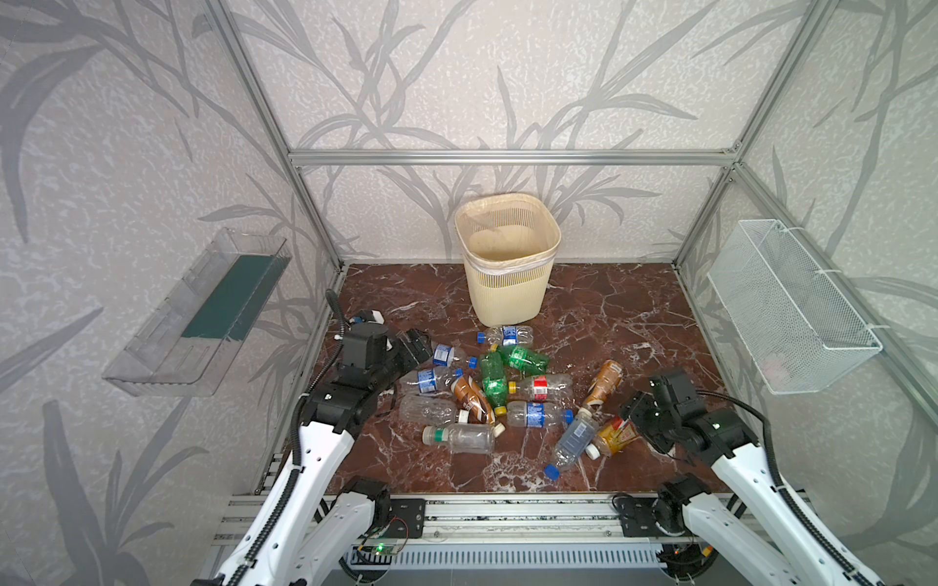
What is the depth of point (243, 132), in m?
0.825
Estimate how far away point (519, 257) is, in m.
0.831
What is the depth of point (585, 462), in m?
0.825
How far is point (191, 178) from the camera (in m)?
0.686
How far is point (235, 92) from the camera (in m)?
0.799
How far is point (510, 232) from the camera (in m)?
1.073
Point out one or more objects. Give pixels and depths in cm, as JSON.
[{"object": "large clear bottle white cap", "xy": [418, 411], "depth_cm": 84.6}, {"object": "clear bottle blue cap", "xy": [583, 427], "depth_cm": 82.6}, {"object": "cream ribbed waste bin", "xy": [509, 243], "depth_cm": 110.4}, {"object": "brown Nescafe coffee bottle", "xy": [469, 392], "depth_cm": 87.9}, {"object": "small bottle blue cap", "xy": [502, 335], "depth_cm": 100.8}, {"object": "aluminium frame bar", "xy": [304, 158], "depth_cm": 96.4}]
